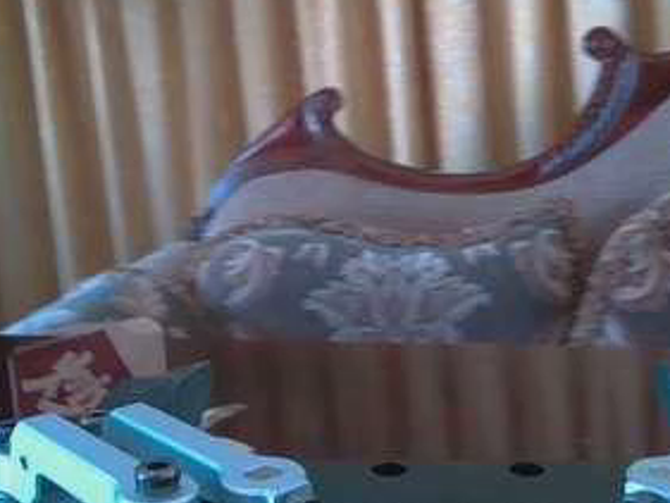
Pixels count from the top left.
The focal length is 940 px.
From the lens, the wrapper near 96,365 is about 0.45 meters away.
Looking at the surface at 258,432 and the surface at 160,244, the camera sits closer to the surface at 258,432.
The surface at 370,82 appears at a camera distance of 2.40 meters.
